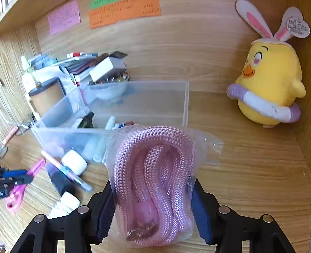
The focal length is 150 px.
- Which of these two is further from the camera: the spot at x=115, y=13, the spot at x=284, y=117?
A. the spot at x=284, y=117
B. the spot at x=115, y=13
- B
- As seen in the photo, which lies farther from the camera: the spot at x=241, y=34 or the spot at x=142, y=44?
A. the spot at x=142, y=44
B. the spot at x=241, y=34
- A
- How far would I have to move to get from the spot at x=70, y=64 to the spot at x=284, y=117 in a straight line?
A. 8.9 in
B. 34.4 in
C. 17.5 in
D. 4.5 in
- C
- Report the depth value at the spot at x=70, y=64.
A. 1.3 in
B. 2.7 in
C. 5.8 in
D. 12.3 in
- D
